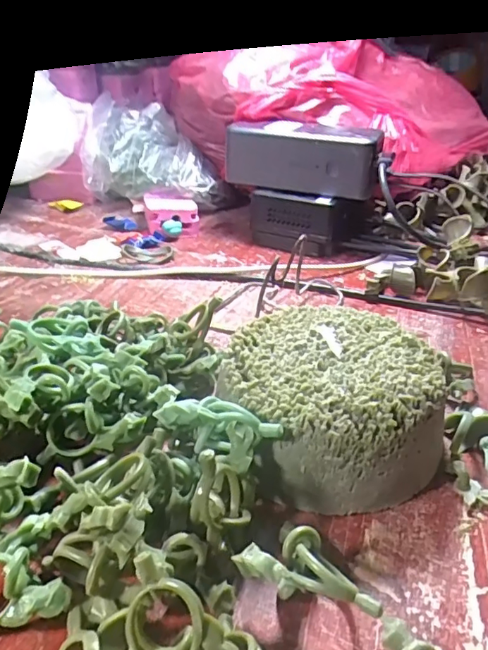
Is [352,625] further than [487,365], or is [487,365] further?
[487,365]

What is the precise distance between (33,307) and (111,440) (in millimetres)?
181

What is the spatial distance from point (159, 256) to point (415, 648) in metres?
0.345

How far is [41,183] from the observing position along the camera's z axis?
1.802 ft

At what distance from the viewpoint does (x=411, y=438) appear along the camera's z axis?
0.209 metres

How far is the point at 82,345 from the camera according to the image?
0.821 feet

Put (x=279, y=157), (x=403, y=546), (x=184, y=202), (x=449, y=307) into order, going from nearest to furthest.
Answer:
1. (x=403, y=546)
2. (x=449, y=307)
3. (x=279, y=157)
4. (x=184, y=202)

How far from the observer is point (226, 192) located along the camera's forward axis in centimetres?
53.3

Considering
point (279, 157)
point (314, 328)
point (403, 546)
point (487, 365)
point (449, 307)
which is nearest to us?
point (403, 546)

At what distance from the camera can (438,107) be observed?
19.58 inches

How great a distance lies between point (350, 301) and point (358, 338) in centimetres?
13.6

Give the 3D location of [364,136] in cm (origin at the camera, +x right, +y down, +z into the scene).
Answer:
(9.6, -15.0, 40.5)

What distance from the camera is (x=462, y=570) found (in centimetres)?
19.3

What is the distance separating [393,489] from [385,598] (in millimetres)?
44

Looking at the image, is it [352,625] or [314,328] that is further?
[314,328]

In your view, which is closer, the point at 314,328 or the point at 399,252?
the point at 314,328

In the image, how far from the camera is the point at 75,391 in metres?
0.226

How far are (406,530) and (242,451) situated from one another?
0.075m

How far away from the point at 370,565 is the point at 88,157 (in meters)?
0.458

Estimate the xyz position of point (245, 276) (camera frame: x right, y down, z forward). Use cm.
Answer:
(0.1, -3.8, 40.2)

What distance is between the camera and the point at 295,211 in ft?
1.435

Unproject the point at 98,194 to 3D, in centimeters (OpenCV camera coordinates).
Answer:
(-15.6, -14.0, 54.5)

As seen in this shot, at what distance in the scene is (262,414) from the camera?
0.688 feet
